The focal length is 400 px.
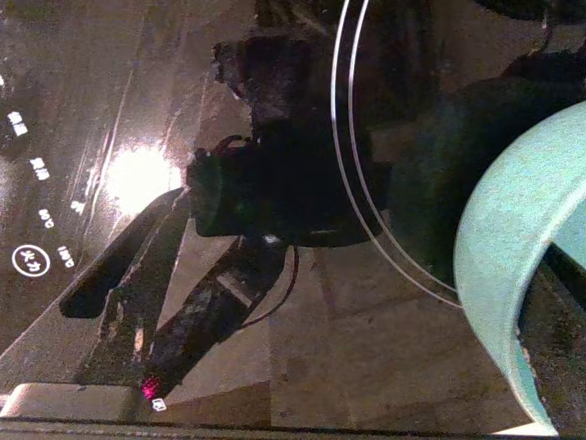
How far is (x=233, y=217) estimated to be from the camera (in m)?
0.146

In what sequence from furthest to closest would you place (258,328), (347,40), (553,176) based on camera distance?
(258,328), (347,40), (553,176)

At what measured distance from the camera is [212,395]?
174mm

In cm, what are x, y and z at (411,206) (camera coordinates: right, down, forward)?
(4.5, -0.5, 15.0)

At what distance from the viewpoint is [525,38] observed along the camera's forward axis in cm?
13.2

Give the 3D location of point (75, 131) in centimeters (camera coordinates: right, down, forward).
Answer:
(-7.2, -2.9, 13.2)

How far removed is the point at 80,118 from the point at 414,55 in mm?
112

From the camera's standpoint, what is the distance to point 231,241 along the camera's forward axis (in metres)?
0.149

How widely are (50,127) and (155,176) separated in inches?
1.42

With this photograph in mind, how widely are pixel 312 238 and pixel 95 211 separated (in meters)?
0.079

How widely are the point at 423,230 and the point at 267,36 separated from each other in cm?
9.0

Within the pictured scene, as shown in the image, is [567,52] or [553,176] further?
[567,52]

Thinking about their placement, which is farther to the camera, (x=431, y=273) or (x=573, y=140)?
(x=431, y=273)

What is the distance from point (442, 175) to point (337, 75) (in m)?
0.053

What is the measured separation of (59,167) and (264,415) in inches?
5.31

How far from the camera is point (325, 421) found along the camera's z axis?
18.6 centimetres

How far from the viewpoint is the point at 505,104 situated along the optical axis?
139mm

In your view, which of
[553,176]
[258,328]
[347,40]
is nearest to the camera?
[553,176]

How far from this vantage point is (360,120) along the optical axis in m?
0.138

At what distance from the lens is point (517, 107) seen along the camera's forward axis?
5.49 inches

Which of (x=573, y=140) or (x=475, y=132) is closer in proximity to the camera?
(x=573, y=140)

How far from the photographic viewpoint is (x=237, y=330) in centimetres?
16.4

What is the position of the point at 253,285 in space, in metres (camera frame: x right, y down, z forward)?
(-0.016, 0.026, 0.157)
